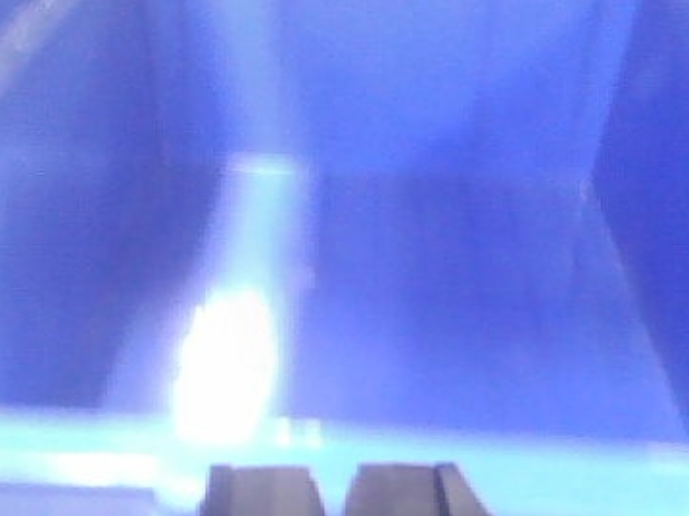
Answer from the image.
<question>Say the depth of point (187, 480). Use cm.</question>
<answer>The camera is 21.8 cm from point (187, 480).</answer>
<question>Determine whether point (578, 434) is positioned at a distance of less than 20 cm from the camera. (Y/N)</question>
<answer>N.</answer>
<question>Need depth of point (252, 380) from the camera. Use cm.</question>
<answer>Roughly 48.6 cm.</answer>
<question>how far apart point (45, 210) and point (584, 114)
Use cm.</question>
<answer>approx 37.4 cm</answer>
